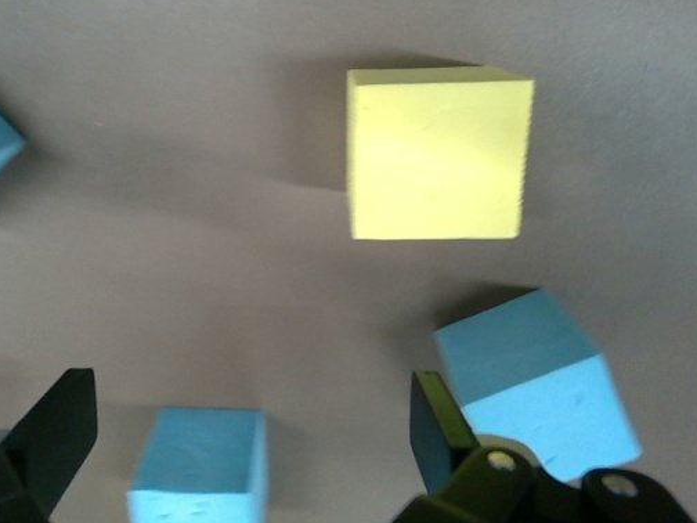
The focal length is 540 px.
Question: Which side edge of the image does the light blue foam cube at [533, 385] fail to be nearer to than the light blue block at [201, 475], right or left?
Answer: left

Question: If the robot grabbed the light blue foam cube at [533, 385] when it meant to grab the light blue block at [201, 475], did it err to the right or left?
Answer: right

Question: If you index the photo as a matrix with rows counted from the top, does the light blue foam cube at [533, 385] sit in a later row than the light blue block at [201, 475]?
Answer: no

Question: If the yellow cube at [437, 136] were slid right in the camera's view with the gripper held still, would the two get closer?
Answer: no

